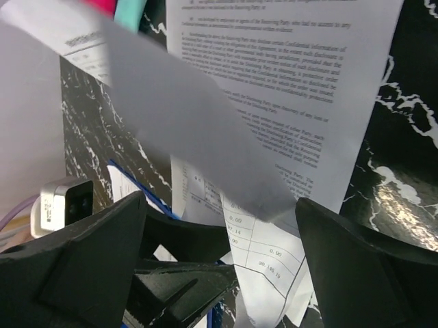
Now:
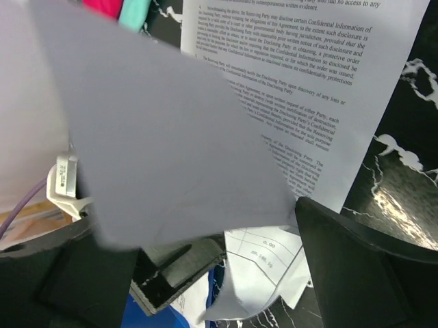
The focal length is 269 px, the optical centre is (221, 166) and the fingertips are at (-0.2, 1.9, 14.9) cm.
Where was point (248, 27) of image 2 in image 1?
[229, 51]
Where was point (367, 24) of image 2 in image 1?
[341, 44]
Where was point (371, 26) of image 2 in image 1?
[345, 46]
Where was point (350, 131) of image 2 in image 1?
[335, 147]
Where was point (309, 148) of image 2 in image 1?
[298, 166]
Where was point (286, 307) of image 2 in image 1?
[291, 324]
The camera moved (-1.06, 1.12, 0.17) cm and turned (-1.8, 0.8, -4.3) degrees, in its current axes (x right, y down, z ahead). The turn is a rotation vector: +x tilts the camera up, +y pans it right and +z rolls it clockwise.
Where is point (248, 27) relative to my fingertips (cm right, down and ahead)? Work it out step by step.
In image 1: (229, 51)
Lens distortion: small
With the camera's turn undone = (229, 51) rotated by (1.8, -0.8, 4.3) degrees = (234, 42)
Shift in y = 42 − 27 = 15 px
Pixels from centre = 42 − 166 = -124 px
Depth = (focal length × move down − pixels from centre × move ahead) / shift = (269 × 1.12 − (-124) × 0.17) / 15 = (301.28 − (-21.08)) / 15 = 322.36 / 15 = 21.5 cm
Right of the camera ≈ 2.1 cm
Down from the camera ≈ -11.3 cm
Offset = (right, down, depth) − fingertips = (2.1, -11.3, 21.5) − (-0.2, 1.9, 14.9) = (2.3, -13.2, 6.6) cm
Between the fingers? no
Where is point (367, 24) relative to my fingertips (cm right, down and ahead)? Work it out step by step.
In image 1: (341, 44)
Lens distortion: small
With the camera's turn undone = (341, 44) rotated by (1.8, -0.8, 4.3) degrees = (347, 44)
Shift in x = 347 − 367 = -20 px
Pixels from centre = 347 − 221 = 126 px
Depth = (focal length × move right − pixels from centre × move ahead) / shift = (269 × (-1.06) − 126 × 0.17) / (-20) = (-285.14 − 21.42) / (-20) = -306.56 / (-20) = 15.3 cm
Right of the camera ≈ 8.4 cm
Down from the camera ≈ -8.3 cm
Offset = (right, down, depth) − fingertips = (8.4, -8.3, 15.3) − (-0.2, 1.9, 14.9) = (8.6, -10.2, 0.4) cm
Between the fingers? no
